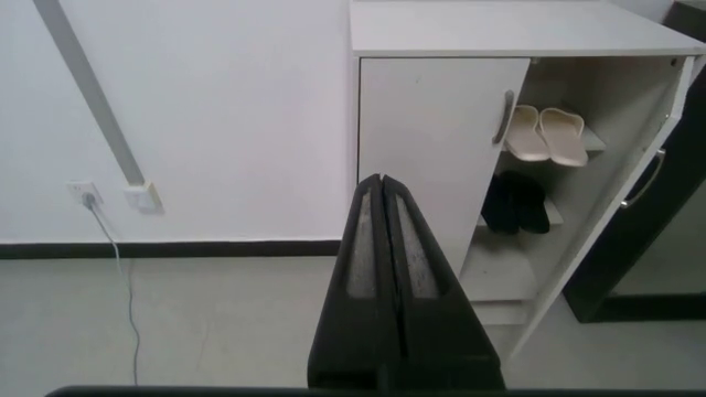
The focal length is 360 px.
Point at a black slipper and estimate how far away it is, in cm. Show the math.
Position in the image: (527, 194)
Edge pixels: (513, 207), (544, 194)
Size in the image = √((544 − 513)² + (207 − 194)²) = 34 px
Physical size ≈ 8.1 cm
Depth = focal length × physical size ÷ size in the image = 360 × 8.1 ÷ 34 = 85.8 cm
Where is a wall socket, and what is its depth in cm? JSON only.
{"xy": [79, 186], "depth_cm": 93.4}
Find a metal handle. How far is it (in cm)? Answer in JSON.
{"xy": [499, 136], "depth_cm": 55.4}
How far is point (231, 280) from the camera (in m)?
1.066
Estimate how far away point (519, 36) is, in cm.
50.5
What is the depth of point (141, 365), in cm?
89.4
